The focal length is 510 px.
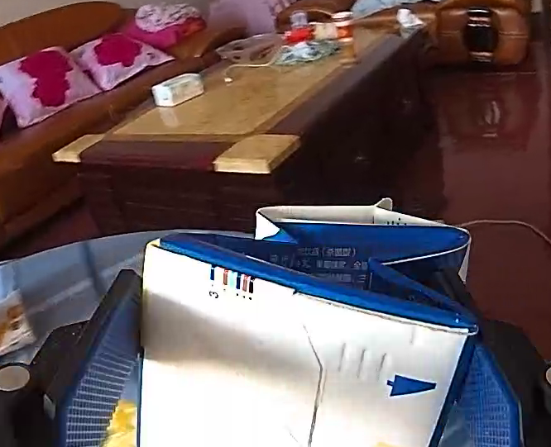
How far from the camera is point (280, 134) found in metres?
1.134

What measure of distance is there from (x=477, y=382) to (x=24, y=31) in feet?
9.288

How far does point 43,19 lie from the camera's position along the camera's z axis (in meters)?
2.441

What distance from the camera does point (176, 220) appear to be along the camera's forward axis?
129.8 cm

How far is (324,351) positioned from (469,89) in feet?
8.253

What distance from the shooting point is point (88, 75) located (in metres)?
2.337

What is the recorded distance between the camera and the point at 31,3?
2576mm

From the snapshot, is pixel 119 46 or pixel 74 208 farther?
pixel 119 46

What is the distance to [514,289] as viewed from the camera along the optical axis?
3.745 feet

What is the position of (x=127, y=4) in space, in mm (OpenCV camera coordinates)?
(-1018, -1460, 3137)

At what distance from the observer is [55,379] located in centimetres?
7.5

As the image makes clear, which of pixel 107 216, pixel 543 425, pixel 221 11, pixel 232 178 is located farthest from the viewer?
pixel 221 11

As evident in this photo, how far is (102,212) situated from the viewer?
1473 millimetres

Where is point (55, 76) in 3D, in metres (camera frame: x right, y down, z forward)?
(-1.051, -0.668, 2.187)

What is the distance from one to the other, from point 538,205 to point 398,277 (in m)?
1.494

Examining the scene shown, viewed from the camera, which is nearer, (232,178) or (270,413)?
(270,413)

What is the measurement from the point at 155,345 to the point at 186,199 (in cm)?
114.9

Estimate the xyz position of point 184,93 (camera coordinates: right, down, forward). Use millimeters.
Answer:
(-283, -395, 1520)

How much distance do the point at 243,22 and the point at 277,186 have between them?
2618 millimetres

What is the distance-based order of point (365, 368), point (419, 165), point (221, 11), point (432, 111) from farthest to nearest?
point (221, 11)
point (432, 111)
point (419, 165)
point (365, 368)

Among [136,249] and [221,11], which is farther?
[221,11]

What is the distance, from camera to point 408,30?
1778 mm

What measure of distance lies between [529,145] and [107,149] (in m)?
1.454
